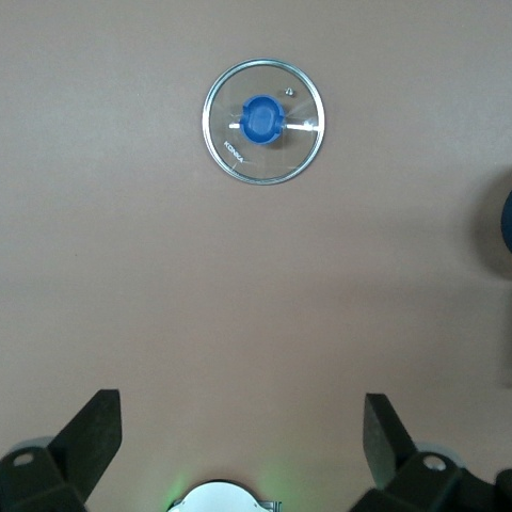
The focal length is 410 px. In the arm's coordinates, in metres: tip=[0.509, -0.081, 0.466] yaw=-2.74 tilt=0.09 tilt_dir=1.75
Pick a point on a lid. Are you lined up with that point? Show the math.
Lid: pixel (266, 121)
Going straight down, the gripper lands at: (268, 246)
Offset right in the picture ≈ 0.001 m
Offset up in the picture ≈ 0.171 m
Picture right, in the arm's axes = (cos(yaw), sin(yaw)) = (cos(-2.74), sin(-2.74)) = (-0.920, -0.391)
Picture up, in the arm's axes = (-sin(yaw), cos(yaw)) = (0.391, -0.920)
Move = offset right × picture right + offset up × picture up = 0.001 × (-0.920, -0.391) + 0.171 × (0.391, -0.920) = (0.066, -0.158) m
New position = tip + move = (0.509, -0.081) + (0.066, -0.158) = (0.575, -0.239) m
Distance to move = √(0.066² + (-0.158)²) = 0.171 m
Lined up (within 0.02 m)? 0.171 ≥ 0.02, so no
